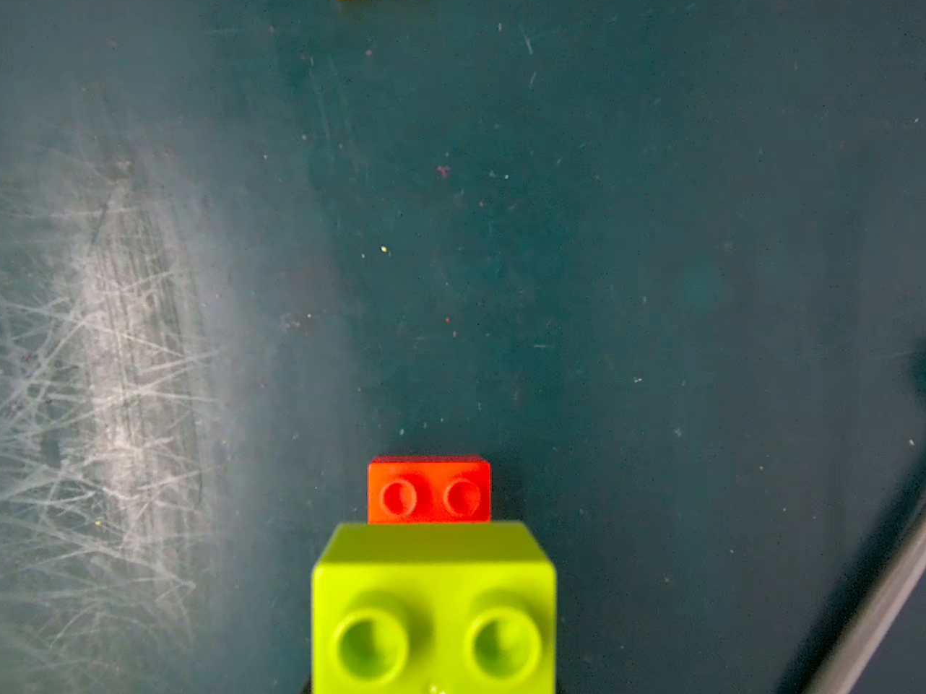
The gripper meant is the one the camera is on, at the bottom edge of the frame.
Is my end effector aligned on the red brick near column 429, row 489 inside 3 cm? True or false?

True.

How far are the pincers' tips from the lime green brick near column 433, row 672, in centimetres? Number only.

3.3

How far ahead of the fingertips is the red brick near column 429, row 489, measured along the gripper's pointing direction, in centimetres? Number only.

3.9

